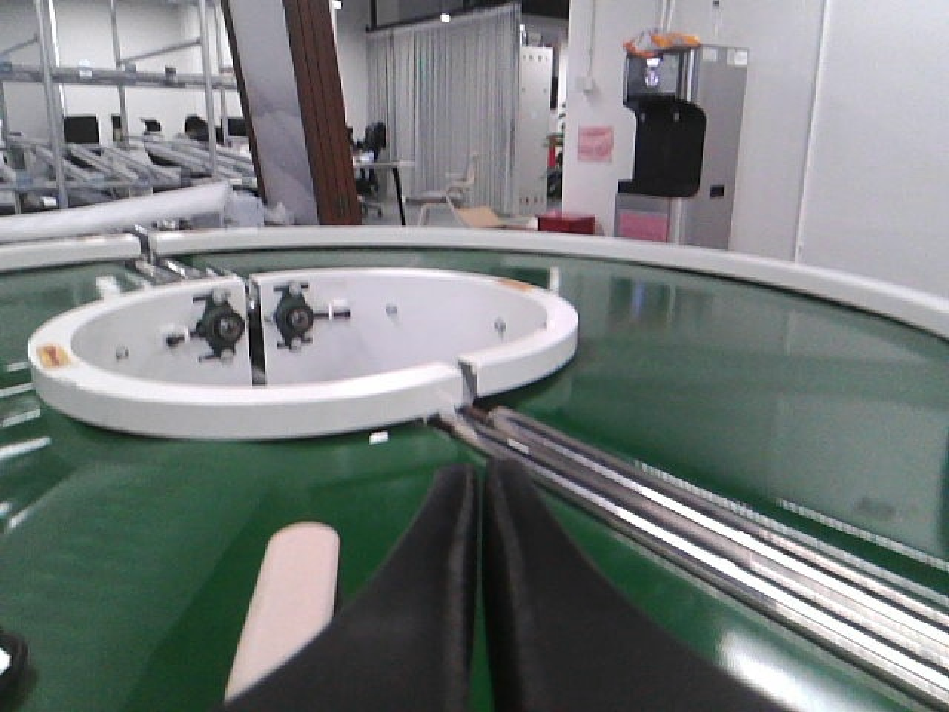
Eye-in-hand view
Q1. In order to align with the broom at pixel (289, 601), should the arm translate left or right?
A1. left

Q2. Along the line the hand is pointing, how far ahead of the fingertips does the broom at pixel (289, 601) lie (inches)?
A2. 6.6

